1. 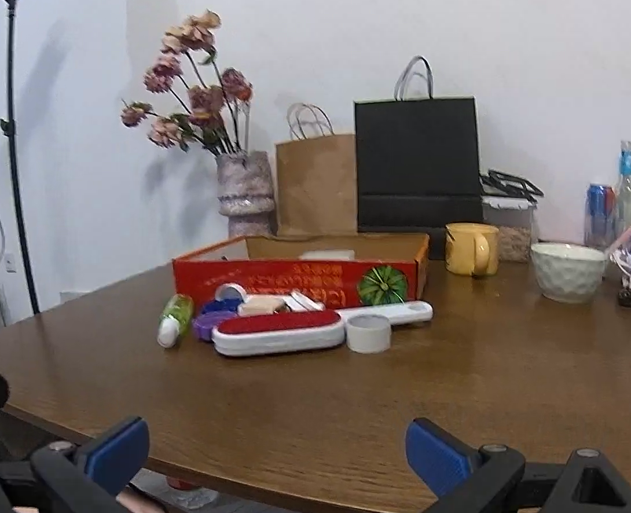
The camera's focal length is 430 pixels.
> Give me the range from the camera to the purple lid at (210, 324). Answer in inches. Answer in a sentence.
From the viewpoint of this photo, the purple lid at (210, 324) is 17.8in away.
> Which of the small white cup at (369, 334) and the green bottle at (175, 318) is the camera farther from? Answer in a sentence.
Between the small white cup at (369, 334) and the green bottle at (175, 318), the more distant from the lens is the green bottle.
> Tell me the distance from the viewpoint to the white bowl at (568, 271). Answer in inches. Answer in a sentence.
Along the camera's viewing axis, the white bowl at (568, 271) is 20.0in out.
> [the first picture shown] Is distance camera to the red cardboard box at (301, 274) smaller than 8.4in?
No.
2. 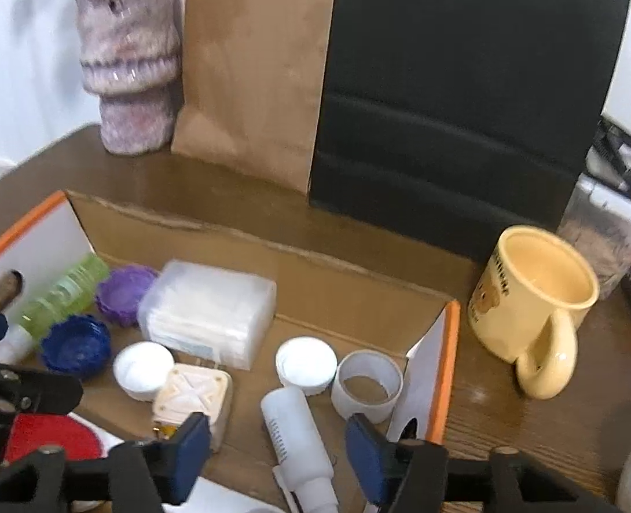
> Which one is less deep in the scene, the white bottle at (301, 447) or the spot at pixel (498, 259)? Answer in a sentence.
Out of the white bottle at (301, 447) and the spot at pixel (498, 259), closest to the camera is the white bottle at (301, 447).
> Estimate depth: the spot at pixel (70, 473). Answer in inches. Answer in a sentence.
From the lens, the spot at pixel (70, 473) is about 2.8in away.
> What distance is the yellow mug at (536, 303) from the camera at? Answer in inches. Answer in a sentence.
The camera is separated from the yellow mug at (536, 303) by 11.2in.
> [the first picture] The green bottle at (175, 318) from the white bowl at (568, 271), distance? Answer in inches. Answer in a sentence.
A straight line from the green bottle at (175, 318) to the white bowl at (568, 271) would be 19.8in long.
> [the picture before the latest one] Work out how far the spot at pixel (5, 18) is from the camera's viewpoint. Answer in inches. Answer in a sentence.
The camera is separated from the spot at pixel (5, 18) by 52.8in.
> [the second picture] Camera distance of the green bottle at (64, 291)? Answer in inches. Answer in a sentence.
The depth of the green bottle at (64, 291) is 11.5in.
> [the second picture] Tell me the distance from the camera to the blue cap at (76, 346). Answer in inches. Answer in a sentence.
In camera coordinates, the blue cap at (76, 346) has a depth of 10.8in.
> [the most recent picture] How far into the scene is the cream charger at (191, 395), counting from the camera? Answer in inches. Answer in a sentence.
The depth at the cream charger at (191, 395) is 9.2in.
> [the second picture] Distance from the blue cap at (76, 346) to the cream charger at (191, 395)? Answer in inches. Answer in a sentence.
A straight line from the cream charger at (191, 395) to the blue cap at (76, 346) would be 4.4in long.
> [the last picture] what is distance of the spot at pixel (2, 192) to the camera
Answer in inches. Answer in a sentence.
From where the picture was taken, the spot at pixel (2, 192) is about 18.0in away.
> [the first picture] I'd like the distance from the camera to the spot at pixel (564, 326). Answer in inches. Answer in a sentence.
The camera is separated from the spot at pixel (564, 326) by 17.5in.
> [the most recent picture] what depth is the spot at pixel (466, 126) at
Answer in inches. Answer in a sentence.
As far as I can tell, the spot at pixel (466, 126) is 14.2in from the camera.
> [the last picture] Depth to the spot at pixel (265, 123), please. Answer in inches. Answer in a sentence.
Seen from the camera, the spot at pixel (265, 123) lies at a depth of 18.5in.
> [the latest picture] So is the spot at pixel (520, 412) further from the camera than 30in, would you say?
No.
